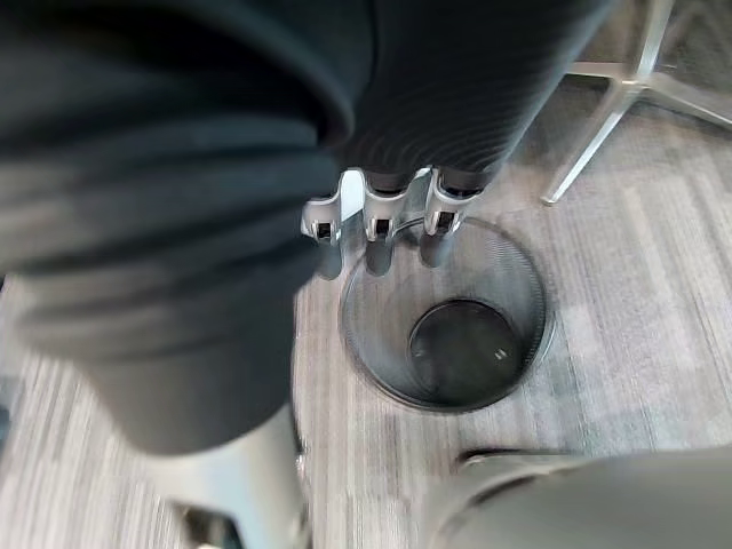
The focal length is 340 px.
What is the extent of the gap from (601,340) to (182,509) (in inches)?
24.57

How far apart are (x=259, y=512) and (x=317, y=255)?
5.5 centimetres

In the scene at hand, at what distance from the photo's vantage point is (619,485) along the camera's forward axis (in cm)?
19.5

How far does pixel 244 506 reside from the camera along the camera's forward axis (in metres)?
0.07

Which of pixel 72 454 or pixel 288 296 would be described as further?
pixel 72 454

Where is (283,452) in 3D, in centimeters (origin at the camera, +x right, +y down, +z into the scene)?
(-1.5, 3.5, 7.3)

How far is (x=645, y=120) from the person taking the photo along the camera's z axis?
576 mm

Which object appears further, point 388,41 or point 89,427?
point 89,427

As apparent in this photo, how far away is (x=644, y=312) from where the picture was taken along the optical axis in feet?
1.71

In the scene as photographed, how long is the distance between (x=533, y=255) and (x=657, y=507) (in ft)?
1.62

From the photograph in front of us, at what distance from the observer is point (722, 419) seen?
447 millimetres

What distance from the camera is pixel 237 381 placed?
6.0 centimetres

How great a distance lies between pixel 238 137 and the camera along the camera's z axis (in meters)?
0.05

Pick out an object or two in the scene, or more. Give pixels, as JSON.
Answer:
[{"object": "small bin", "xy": [525, 300]}]

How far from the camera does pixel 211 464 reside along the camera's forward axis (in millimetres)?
63

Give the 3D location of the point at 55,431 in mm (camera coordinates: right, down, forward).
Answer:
(-787, 376, 897)

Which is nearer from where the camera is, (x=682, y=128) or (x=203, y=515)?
(x=203, y=515)

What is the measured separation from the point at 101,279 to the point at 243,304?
1.9 centimetres
